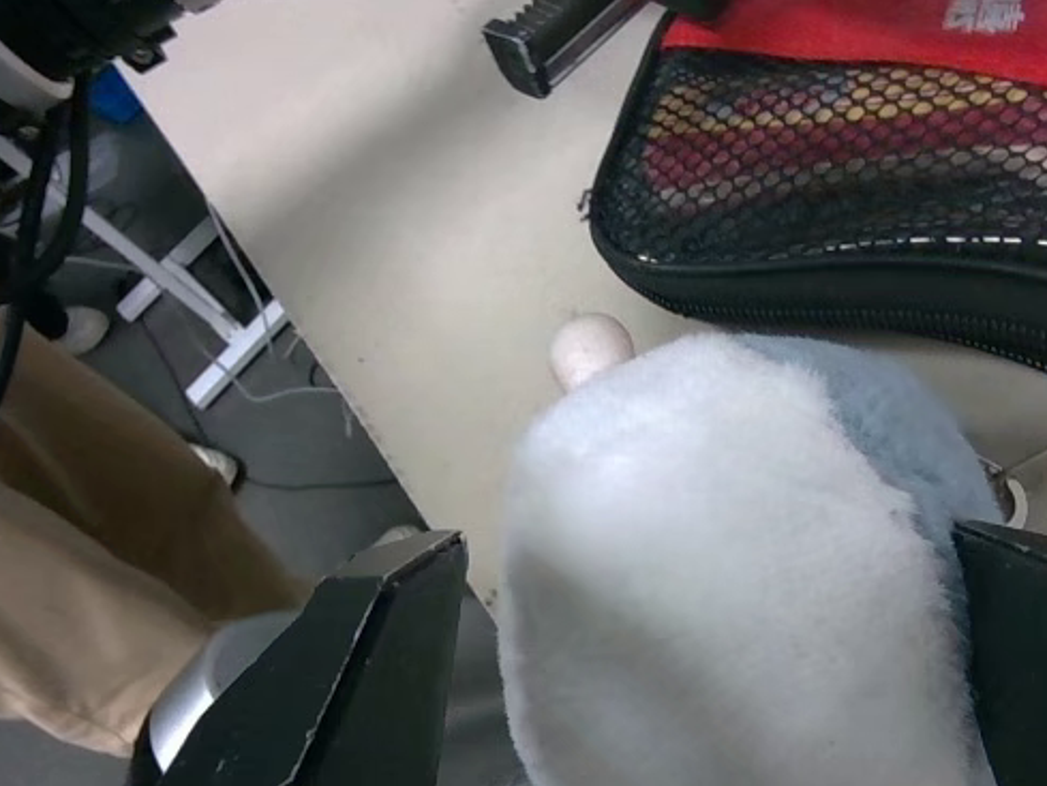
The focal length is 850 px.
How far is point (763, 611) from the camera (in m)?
0.092
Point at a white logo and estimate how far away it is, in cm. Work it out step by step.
Location: (988, 7)
Opposite edges: (949, 4), (1022, 4)
Apparent size = 1022 − 949 = 73 px
Real size ≈ 1.5 cm
Depth = focal length × real size ÷ apparent size = 850 × 1.5 ÷ 73 = 17.5 cm
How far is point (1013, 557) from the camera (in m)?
0.087
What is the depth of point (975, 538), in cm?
9.5
